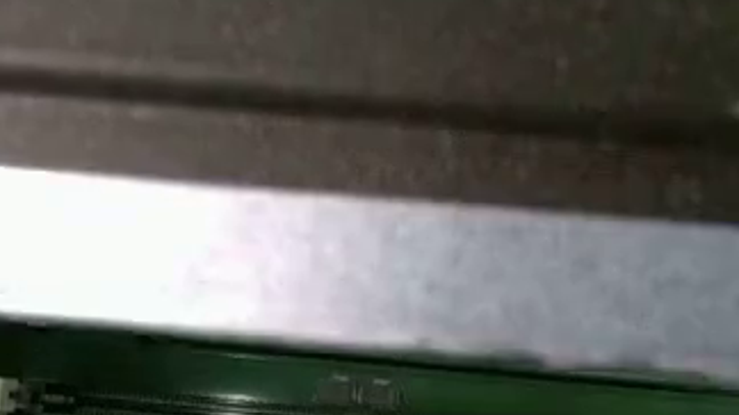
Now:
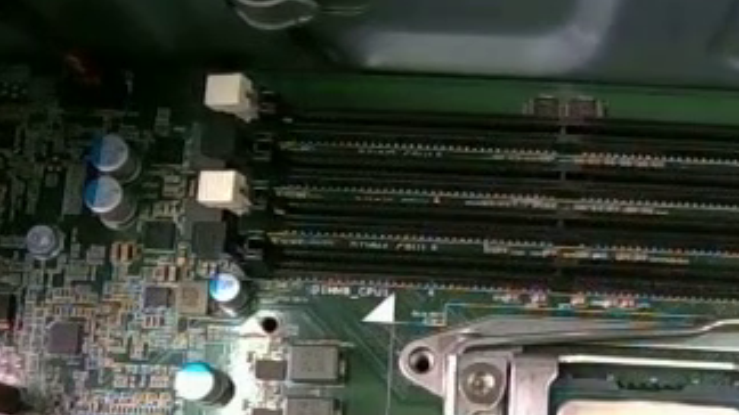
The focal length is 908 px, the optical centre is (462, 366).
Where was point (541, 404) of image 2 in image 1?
out of view
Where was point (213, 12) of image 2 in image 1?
out of view
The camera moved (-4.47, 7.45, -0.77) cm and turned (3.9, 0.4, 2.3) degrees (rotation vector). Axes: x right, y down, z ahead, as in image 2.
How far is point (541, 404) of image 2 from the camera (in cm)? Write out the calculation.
Same point in image 1: out of view, so can't triangulate
Depth ≈ 18.0 cm
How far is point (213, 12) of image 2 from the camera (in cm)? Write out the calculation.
Same point in image 1: out of view, so can't triangulate
Depth ≈ 18.0 cm
